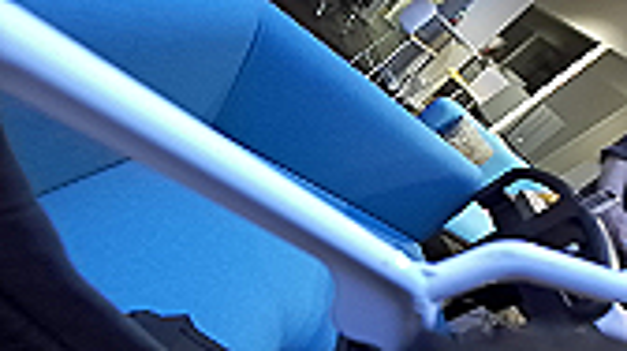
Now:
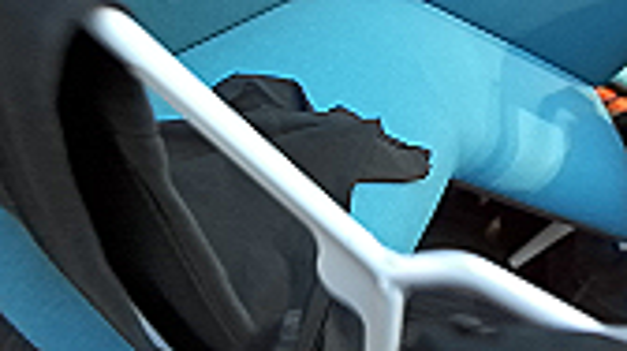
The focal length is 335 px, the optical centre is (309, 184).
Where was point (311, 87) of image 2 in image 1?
[114, 279]
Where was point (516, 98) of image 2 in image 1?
hidden
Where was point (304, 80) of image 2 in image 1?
[107, 269]
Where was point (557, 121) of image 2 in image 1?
hidden
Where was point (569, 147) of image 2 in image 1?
hidden
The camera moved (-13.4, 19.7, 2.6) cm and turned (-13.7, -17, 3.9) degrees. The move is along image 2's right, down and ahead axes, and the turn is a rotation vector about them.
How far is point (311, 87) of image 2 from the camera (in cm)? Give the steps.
Same point in image 1: (114, 279)
Lens distortion: small
With the camera's turn undone = (114, 279) rotated by (13.7, 17, -3.9) degrees = (238, 198)
Disparity in y = 198 - 87 = 111 px
Pixels from centre = 198 - 184 = 14 px
Depth = (focal length * move down - pixels from centre * move ahead) / disparity = (335 * 19.7 - 14 * 2.6) / 111 = (6599.5 - 36.4) / 111 = 6563.1 / 111 = 59.1 cm
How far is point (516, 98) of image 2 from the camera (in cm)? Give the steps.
Same point in image 1: hidden, so can't triangulate
Depth by eye: about 82.2 cm
